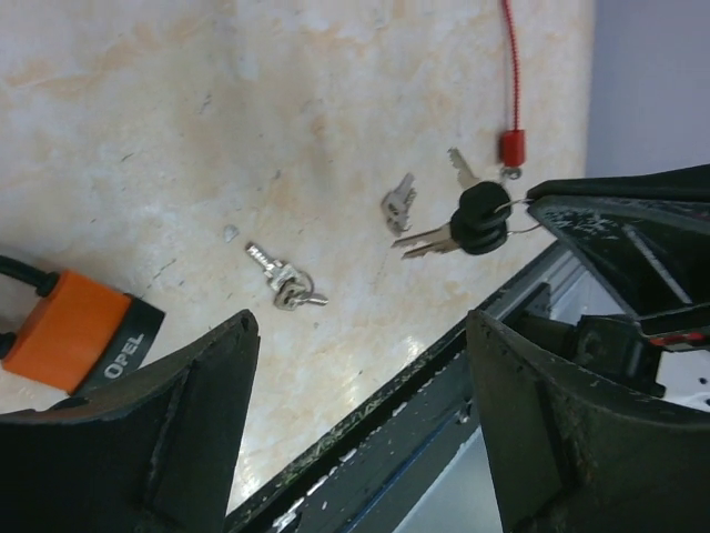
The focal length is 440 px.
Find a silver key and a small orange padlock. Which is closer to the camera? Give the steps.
Silver key: at (397, 200), depth ≈ 32.2 cm
Small orange padlock: at (87, 333), depth ≈ 16.6 cm
Depths: 16.6 < 32.2
Closer to the camera: small orange padlock
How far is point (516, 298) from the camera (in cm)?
52.5
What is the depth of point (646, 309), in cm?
19.5
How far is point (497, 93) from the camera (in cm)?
41.2
